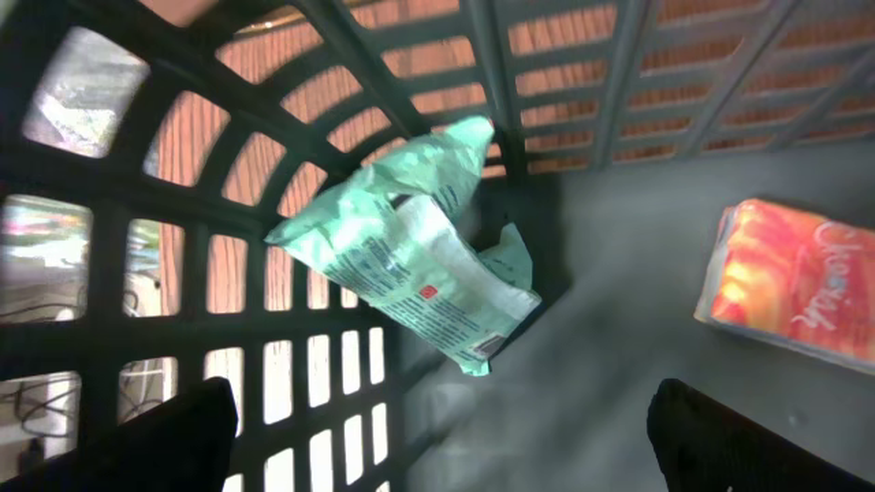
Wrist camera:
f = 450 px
If I want a cropped picture showing the teal packet @ (372, 234) without the orange foil packet @ (788, 293), should I cut from the right or left side?
A. left
B. right
B

Would lifting the orange foil packet @ (788, 293) straight up in the picture leave it on the left side of the image?
A. no
B. yes
A

